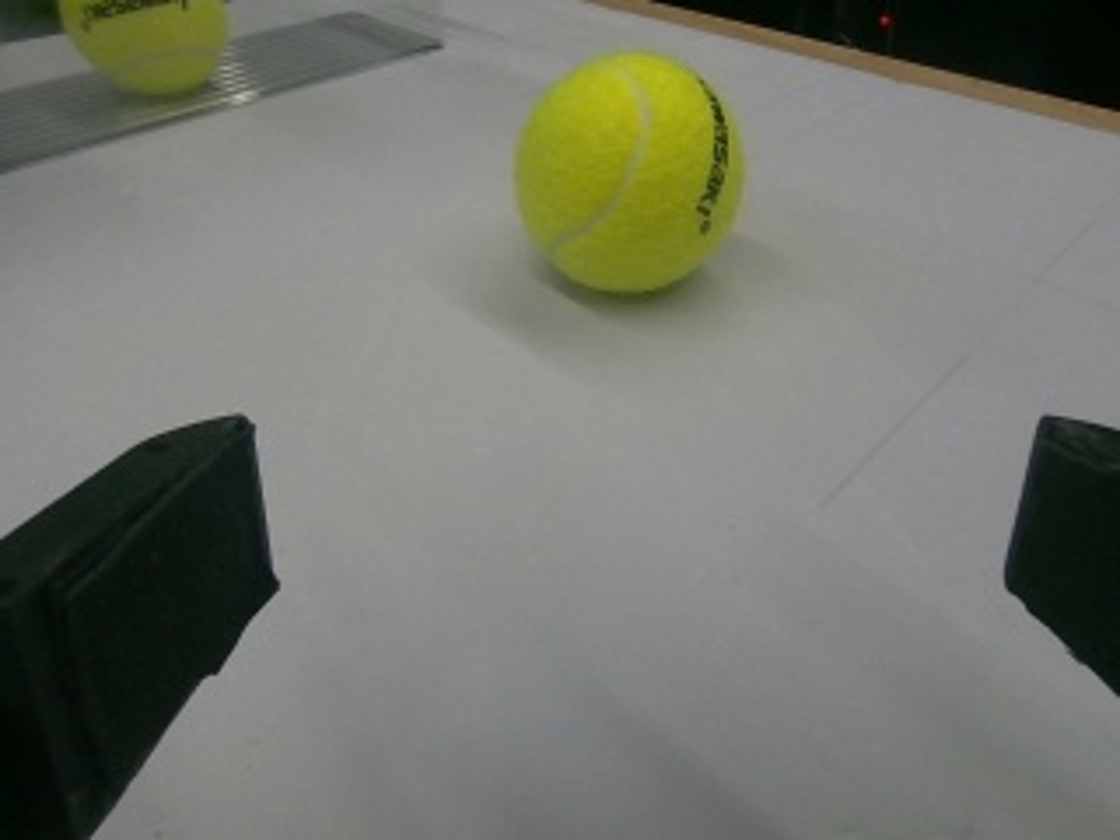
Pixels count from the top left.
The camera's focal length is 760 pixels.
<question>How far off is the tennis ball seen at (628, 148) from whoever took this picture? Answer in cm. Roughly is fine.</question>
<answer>19 centimetres</answer>
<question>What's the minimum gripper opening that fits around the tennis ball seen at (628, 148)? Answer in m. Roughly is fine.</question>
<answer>0.06 metres</answer>
